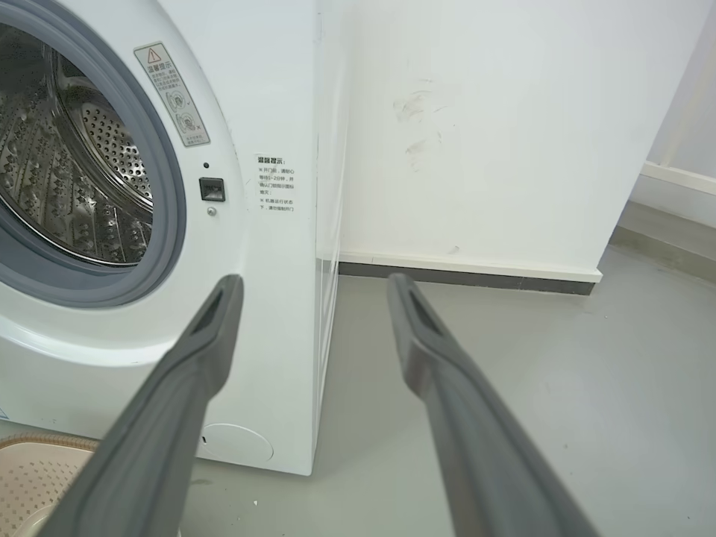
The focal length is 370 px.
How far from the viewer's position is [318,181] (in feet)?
1.01

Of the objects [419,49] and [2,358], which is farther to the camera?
[419,49]

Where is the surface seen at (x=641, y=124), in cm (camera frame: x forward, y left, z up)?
(81.4, -58.0, 29.6)

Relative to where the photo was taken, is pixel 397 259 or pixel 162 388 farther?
pixel 397 259

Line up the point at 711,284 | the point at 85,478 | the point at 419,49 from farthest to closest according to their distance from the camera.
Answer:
the point at 711,284 → the point at 419,49 → the point at 85,478

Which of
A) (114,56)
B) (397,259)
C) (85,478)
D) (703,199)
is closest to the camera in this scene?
(85,478)

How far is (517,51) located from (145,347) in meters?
0.84

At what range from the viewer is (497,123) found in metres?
0.83

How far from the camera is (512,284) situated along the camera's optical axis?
1056 millimetres

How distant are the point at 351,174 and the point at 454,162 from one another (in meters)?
0.24

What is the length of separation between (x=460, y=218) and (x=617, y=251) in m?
0.67

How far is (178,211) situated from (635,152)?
0.94m

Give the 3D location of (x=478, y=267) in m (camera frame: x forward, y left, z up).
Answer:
(1.018, -0.312, 0.005)

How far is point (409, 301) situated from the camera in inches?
4.01

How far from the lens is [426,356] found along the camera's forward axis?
88 mm

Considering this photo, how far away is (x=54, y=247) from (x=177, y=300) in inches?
9.68

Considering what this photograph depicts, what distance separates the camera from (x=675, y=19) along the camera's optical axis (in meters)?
0.70

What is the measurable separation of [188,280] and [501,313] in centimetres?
81.4

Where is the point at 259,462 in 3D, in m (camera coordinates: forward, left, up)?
(0.553, 0.152, -0.300)

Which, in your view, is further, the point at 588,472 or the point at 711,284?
the point at 711,284

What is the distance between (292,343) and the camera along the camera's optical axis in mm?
403

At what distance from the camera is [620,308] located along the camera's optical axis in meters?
1.03

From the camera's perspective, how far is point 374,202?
37.33 inches
